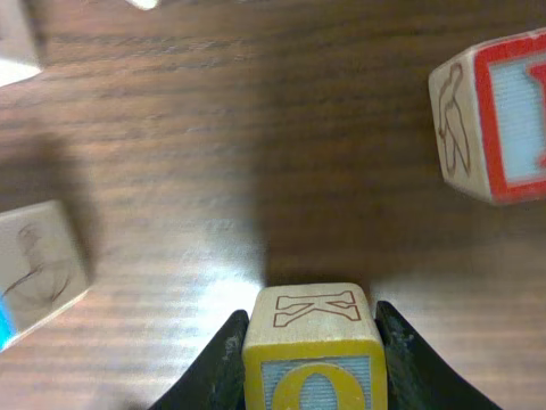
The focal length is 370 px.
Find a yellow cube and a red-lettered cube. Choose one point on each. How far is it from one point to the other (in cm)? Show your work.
Yellow cube: pixel (313, 352), depth ≈ 7.7 cm
Red-lettered cube: pixel (540, 104), depth ≈ 6.8 cm
Difference across the image ≈ 6.5 cm
Depth difference = 7.7 − 6.8 = 0.9 cm
Total distance = √(difference across the image² + depth difference²) = √(6.5² + 0.9²) = 6.6 cm
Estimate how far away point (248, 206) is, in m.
0.107
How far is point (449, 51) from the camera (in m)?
0.096
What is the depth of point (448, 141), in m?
0.089
